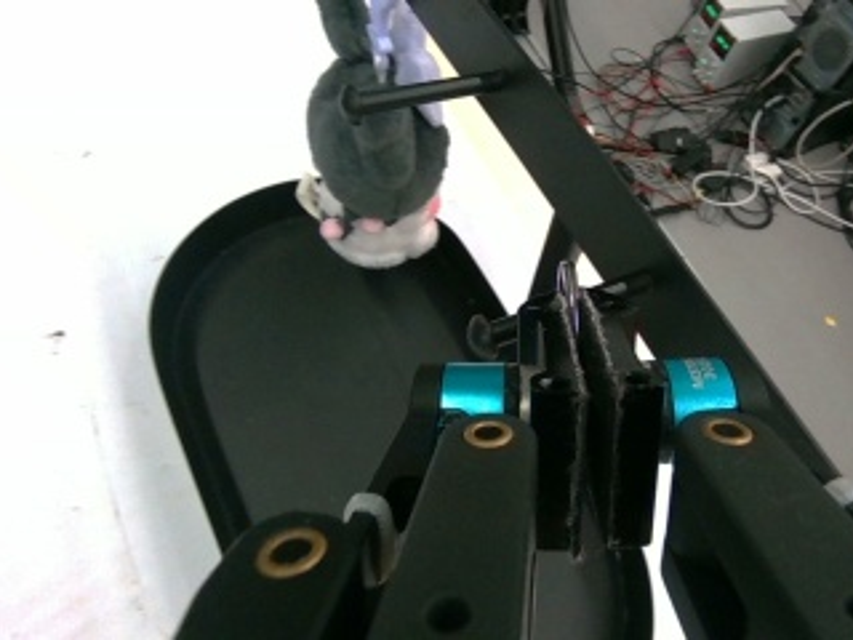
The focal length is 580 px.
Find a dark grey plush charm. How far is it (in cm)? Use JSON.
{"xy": [377, 156], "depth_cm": 19.1}
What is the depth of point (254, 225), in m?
0.314
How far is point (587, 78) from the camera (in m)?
1.429
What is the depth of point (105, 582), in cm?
23.5
